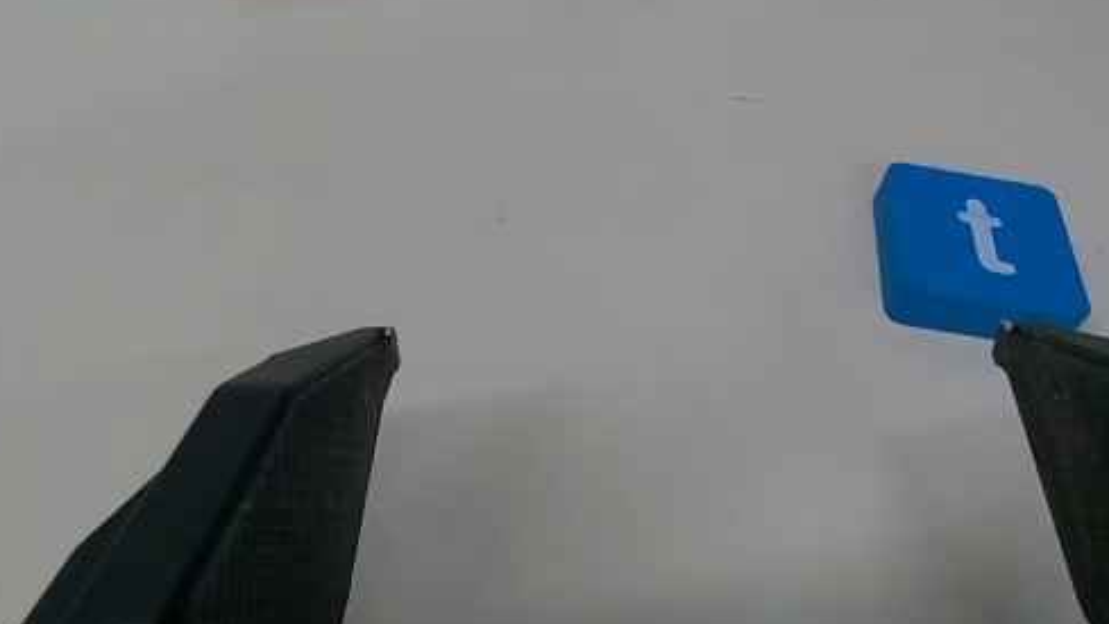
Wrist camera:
Input: Find the true width of the blue tile. Roughly is fine.
Output: 34 mm
